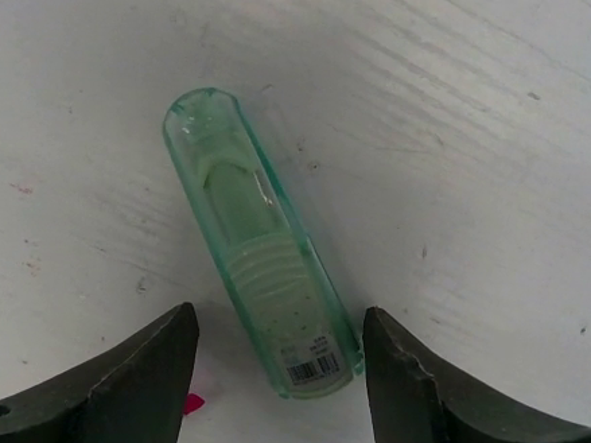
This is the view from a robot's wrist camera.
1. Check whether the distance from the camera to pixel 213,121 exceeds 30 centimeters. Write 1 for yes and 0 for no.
0
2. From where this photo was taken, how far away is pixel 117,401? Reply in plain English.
8.4 centimeters or so.
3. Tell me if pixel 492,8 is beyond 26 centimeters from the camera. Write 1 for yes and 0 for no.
0
